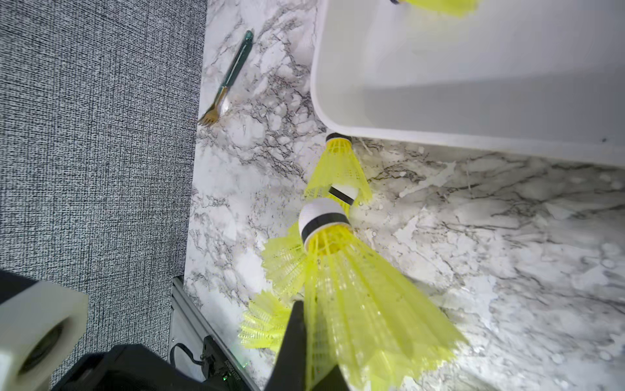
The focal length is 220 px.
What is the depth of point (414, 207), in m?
0.19
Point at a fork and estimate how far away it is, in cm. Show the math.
Position in the image: (209, 118)
Edges: (205, 125), (253, 36)
Size in the image = sqrt((253 - 205)**2 + (125 - 36)**2) = 101 px
Real size ~ 18.5 cm
Depth = focal length * real size / size in the image = 220 * 18.5 / 101 = 40.3 cm
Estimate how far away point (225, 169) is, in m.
0.41
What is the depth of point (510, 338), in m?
0.14
